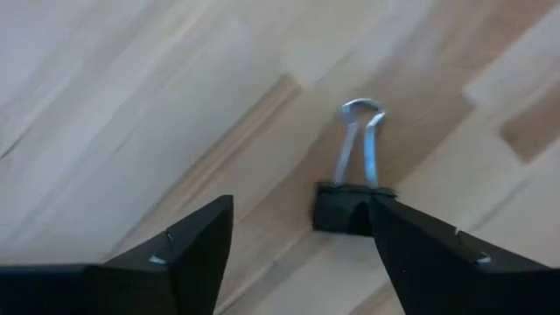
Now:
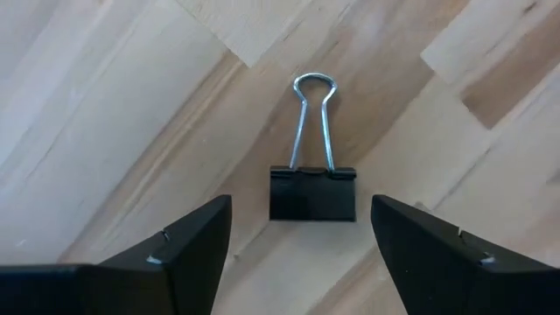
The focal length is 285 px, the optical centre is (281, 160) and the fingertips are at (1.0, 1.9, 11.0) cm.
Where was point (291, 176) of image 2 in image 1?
[334, 191]
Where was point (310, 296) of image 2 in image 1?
[340, 307]
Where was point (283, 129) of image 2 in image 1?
[330, 148]
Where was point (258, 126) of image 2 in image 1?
[308, 143]
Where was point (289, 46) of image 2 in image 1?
[342, 73]
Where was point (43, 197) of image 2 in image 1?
[103, 193]
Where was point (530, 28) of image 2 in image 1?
out of view
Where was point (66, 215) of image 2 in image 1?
[121, 210]
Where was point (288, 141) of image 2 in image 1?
[334, 159]
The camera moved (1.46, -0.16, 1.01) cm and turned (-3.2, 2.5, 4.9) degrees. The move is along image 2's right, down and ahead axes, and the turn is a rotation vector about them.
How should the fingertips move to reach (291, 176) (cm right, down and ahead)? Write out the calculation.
Match in image 1: (334, 191)
Lens distortion: small
Without the rotation = (334, 191) rotated by (3.2, -2.5, -4.9) degrees = (323, 171)
Parallax in x = 323 − 291 = 32 px
Pixels from centre = 323 − 281 = 42 px
Depth = (focal length × move right − pixels from centre × move ahead) / parallax = (285 × 1.46 − 42 × 1.01) / 32 = (416.1 − 42.42) / 32 = 373.68 / 32 = 11.7 cm
Right of the camera = (x − centre x) × depth / focal length = (291 − 281) × 11.7 / 285 = 0.4 cm
Down from the camera = (y − centre y) × depth / focal length = (176 − 160) × 11.7 / 285 = 0.7 cm
Offset = (right, down, depth) − fingertips = (0.4, 0.7, 11.7) − (1.0, 1.9, 11.0) = (-0.6, -1.2, 0.7) cm
Between the fingers? maybe
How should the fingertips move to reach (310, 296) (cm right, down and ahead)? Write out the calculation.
Match in image 1: (340, 307)
Lens distortion: small
Without the rotation = (340, 307) rotated by (3.2, -2.5, -4.9) degrees = (337, 281)
Parallax in x = 337 − 310 = 27 px
Pixels from centre = 337 − 281 = 56 px
Depth = (focal length × move right − pixels from centre × move ahead) / parallax = (285 × 1.46 − 56 × 1.01) / 27 = (416.1 − 56.56) / 27 = 359.54 / 27 = 13.3 cm
Right of the camera = (x − centre x) × depth / focal length = (310 − 281) × 13.3 / 285 = 1.4 cm
Down from the camera = (y − centre y) × depth / focal length = (296 − 160) × 13.3 / 285 = 6.3 cm
Offset = (right, down, depth) − fingertips = (1.4, 6.3, 13.3) − (1.0, 1.9, 11.0) = (0.4, 4.4, 2.3) cm
Between the fingers? no
